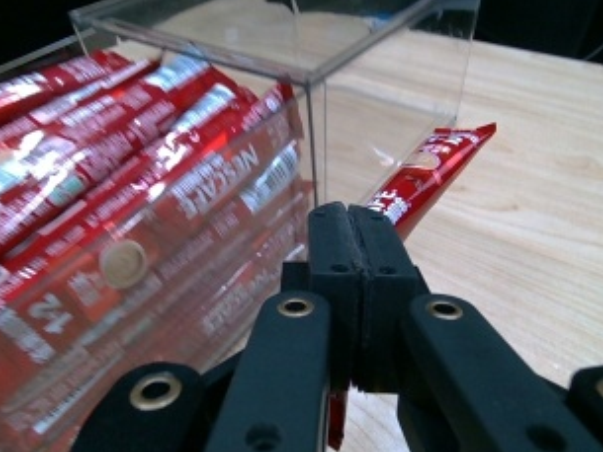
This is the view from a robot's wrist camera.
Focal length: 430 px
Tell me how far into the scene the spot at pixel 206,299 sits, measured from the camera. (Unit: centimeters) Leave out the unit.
16.9

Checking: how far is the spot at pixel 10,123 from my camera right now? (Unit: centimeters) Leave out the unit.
17.8

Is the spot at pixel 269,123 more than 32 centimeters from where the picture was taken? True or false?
false

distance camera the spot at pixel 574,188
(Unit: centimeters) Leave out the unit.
27.0

